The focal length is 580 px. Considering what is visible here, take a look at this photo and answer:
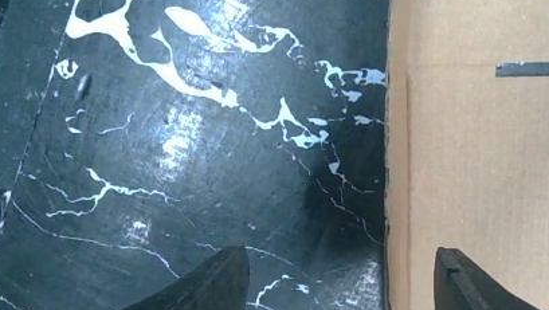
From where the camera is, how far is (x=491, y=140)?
0.601 feet

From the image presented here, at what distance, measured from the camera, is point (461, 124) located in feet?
0.603

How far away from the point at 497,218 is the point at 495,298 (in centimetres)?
9.7

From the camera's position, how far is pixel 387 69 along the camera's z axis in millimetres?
182

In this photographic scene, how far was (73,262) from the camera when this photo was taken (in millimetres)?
213

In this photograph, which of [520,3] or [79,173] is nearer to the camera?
[520,3]

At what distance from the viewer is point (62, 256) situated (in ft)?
0.699

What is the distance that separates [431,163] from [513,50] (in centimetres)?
4.4

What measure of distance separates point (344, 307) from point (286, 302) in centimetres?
2.1

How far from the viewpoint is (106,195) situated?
0.207 meters

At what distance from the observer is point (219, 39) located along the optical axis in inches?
7.65

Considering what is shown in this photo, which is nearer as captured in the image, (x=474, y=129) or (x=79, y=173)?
(x=474, y=129)

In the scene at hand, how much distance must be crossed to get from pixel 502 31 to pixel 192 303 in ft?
0.430

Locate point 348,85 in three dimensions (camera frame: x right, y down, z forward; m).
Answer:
(0.025, -0.023, 0.191)

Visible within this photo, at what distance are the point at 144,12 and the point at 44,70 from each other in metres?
0.041

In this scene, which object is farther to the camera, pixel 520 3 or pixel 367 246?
pixel 367 246

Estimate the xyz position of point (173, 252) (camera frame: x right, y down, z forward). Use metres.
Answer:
(-0.034, 0.034, 0.208)

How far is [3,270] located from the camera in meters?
0.217

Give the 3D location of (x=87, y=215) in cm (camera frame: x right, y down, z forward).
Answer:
(-6.2, 2.1, 20.9)

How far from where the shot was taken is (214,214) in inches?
8.01
